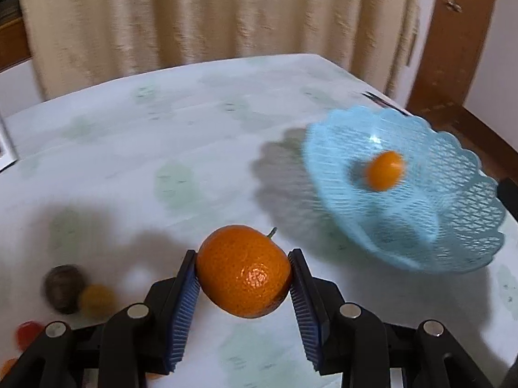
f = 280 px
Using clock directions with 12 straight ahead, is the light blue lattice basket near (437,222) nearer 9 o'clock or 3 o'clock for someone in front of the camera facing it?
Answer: 9 o'clock
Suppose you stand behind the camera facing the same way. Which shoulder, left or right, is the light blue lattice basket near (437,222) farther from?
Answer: left
